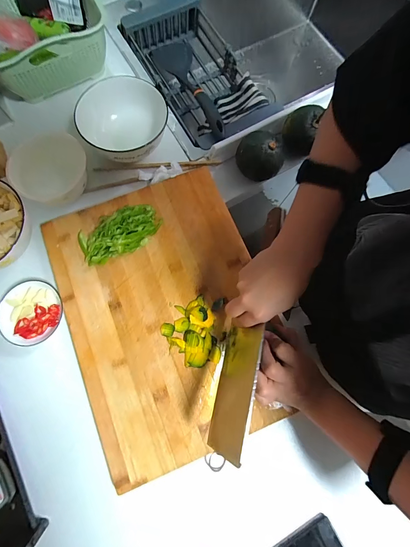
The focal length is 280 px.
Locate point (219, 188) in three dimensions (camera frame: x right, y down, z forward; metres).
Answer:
(0.025, -0.156, 0.500)

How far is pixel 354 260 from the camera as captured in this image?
400 mm

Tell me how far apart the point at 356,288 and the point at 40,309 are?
0.46 metres

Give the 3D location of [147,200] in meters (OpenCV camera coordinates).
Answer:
(-0.099, -0.126, 0.464)

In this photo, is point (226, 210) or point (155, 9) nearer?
point (226, 210)

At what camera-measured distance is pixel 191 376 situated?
0.42m

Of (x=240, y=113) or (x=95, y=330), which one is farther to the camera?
(x=240, y=113)

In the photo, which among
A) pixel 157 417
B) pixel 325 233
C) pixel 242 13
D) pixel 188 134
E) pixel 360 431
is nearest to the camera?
pixel 325 233

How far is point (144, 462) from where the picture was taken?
1.321 ft

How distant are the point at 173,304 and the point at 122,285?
3.38 inches

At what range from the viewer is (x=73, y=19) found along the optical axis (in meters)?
0.50

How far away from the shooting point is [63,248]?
44.0 cm

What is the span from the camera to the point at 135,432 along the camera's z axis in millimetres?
409

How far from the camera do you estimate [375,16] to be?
2.896 ft

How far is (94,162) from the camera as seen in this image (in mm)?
484

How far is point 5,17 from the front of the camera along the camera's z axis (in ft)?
1.40

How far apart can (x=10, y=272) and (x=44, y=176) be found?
0.17 meters

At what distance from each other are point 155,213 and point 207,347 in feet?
0.76

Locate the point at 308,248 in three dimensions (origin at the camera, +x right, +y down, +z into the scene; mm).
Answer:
(112, -29, 313)

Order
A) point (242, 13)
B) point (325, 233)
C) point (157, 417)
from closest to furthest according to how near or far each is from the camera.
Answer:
point (325, 233) < point (157, 417) < point (242, 13)

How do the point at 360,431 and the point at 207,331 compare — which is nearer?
the point at 360,431

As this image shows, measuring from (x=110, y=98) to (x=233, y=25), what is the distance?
54.6 centimetres

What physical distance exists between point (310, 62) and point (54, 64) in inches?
29.82
